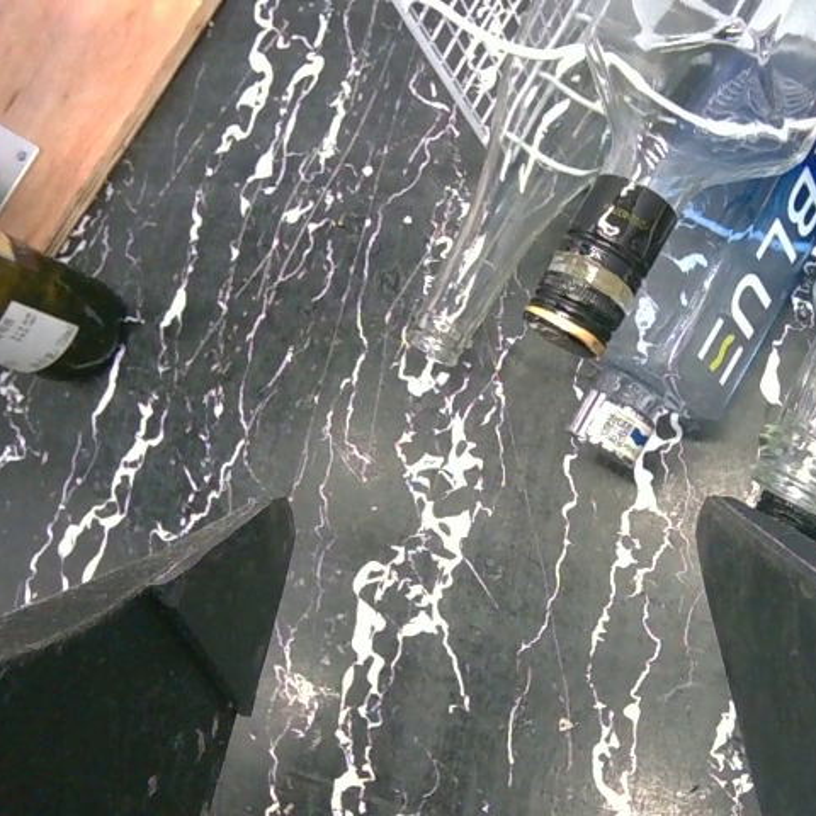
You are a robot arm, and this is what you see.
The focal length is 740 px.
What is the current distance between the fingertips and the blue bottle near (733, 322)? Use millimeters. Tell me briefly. About 191 millimeters.
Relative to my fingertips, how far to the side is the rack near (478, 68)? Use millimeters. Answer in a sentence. It comes to 8 millimeters to the left.
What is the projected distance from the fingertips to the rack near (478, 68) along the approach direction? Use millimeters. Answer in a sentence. That'd be 368 millimeters.
